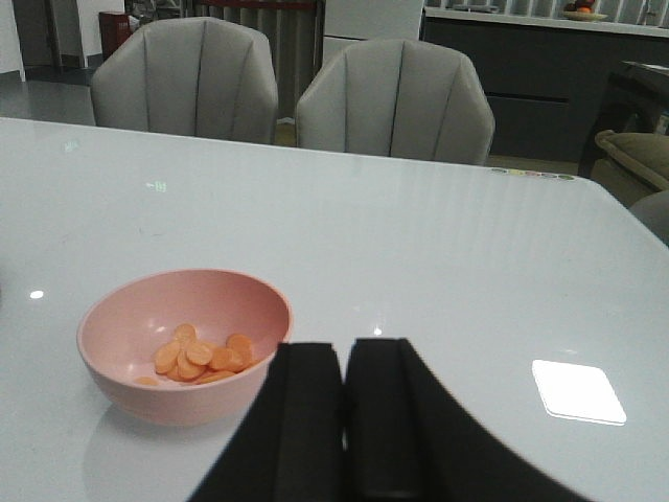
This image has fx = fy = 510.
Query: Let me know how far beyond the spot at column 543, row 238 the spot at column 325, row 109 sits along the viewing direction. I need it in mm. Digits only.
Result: 615
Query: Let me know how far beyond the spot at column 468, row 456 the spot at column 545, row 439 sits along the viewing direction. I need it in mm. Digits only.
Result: 273
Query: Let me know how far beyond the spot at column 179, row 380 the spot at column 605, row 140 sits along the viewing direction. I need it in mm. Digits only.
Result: 1191
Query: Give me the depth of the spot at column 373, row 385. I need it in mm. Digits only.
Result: 92
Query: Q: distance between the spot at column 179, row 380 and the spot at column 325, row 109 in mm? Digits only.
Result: 995
